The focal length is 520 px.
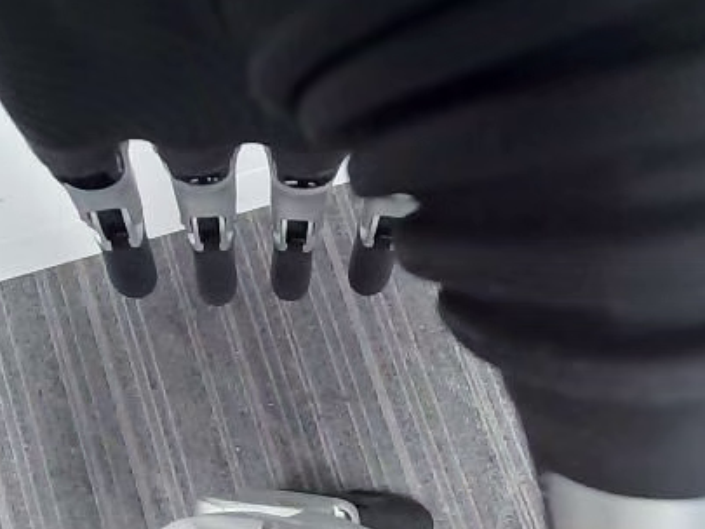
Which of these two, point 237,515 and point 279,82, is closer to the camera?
point 279,82

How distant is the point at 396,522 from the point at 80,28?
0.554 m

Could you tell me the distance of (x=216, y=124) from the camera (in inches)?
3.32

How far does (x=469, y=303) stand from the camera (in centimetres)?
6.4

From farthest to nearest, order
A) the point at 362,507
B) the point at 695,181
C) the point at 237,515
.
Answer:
1. the point at 362,507
2. the point at 237,515
3. the point at 695,181

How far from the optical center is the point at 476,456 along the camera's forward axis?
0.586 metres

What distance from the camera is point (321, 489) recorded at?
1.822ft

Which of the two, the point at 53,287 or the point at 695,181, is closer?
the point at 695,181

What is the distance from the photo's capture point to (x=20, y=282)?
1.923ft

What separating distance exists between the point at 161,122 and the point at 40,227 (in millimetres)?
555

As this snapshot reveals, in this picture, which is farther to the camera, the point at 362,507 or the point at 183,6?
the point at 362,507

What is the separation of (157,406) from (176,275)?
5.94 inches

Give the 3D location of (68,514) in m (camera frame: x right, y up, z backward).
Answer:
(-0.312, -0.274, -0.529)

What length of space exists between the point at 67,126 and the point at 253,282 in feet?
1.707

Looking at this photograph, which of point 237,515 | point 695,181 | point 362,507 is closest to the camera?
point 695,181

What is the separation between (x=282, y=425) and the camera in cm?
56.9

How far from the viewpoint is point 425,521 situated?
1.793 feet

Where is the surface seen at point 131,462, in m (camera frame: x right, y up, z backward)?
(-0.246, -0.218, -0.547)

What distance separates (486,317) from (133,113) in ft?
0.201

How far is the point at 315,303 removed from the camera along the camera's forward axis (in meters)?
0.603

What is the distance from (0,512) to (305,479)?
1.113 feet

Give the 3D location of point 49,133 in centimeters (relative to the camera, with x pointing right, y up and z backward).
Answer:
(-5.3, 2.3, -9.2)

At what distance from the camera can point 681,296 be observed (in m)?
0.052
